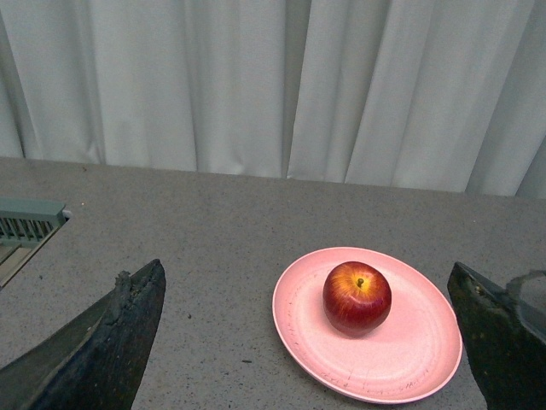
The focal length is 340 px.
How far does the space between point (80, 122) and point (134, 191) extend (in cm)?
21.7

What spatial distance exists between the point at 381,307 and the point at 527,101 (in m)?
0.551

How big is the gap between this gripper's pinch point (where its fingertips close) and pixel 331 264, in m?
0.414

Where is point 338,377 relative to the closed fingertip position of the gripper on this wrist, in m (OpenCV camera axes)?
(0.060, 0.161, 0.263)

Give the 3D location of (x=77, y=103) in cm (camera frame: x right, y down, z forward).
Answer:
(-41.3, -22.4, 71.4)

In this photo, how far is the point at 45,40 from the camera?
0.634 metres

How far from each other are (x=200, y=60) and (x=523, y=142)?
662 millimetres

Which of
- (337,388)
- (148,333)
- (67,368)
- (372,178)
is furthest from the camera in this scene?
(372,178)

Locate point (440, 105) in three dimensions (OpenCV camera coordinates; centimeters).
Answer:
(32.3, -20.1, 65.0)

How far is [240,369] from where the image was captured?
1.221 feet

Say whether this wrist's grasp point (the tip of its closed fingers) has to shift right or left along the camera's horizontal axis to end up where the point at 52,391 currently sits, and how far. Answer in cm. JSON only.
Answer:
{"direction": "left", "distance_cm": 4.7}

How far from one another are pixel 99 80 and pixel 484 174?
830 millimetres

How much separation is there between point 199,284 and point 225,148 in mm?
354

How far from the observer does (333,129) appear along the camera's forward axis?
69.5cm

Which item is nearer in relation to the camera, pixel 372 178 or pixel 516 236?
pixel 516 236

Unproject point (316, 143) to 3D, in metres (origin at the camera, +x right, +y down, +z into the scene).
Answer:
(0.090, -0.138, 0.706)

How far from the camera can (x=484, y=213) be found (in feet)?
2.233

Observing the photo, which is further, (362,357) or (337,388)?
(362,357)

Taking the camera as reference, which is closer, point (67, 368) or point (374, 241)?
point (67, 368)

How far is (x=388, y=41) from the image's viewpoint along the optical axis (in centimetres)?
58.1

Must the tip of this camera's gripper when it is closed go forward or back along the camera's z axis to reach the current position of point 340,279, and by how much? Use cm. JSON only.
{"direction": "forward", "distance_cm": 29.4}

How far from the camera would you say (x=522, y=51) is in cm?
61.1

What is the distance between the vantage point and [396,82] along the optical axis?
0.620 metres

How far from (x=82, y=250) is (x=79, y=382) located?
535 mm

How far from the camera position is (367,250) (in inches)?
20.36

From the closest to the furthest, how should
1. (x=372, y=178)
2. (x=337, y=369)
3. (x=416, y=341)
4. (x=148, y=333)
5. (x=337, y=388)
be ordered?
(x=148, y=333) < (x=337, y=388) < (x=337, y=369) < (x=416, y=341) < (x=372, y=178)

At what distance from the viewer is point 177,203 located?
2.143ft
